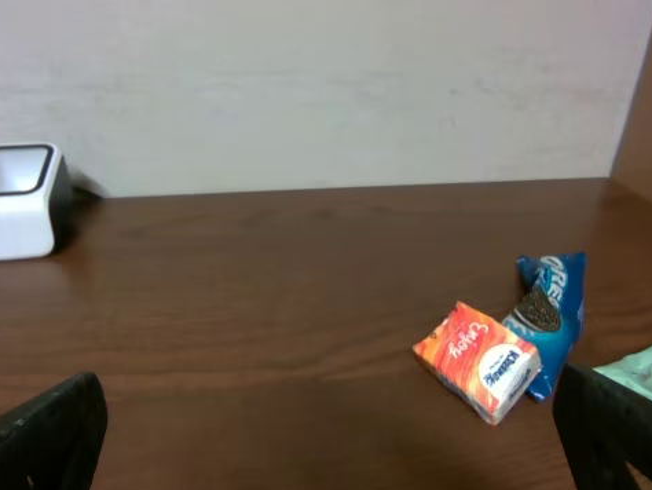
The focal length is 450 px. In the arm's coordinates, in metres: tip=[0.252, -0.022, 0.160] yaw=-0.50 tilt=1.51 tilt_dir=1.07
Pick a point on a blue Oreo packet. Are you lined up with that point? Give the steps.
Blue Oreo packet: pixel (553, 273)
Going straight down, the gripper lands: below the picture
Gap right in the picture: about 0.197 m
Gap up in the picture: about 0.259 m
Picture right, in the arm's axes = (cos(yaw), sin(yaw)) = (cos(-0.50), sin(-0.50)) = (0.878, -0.479)
Picture up, in the arm's axes = (-sin(yaw), cos(yaw)) = (0.479, 0.878)
Move = gap right * picture right + gap up * picture up = 0.197 * (0.878, -0.479) + 0.259 * (0.479, 0.878) = (0.297, 0.133) m
Target = tip + move = (0.252, -0.022) + (0.297, 0.133) = (0.549, 0.111) m
Distance to move = sqrt(0.297^2 + 0.133^2) = 0.325 m
Lined up (within 0.02 m)? 0.325 >= 0.02, so no
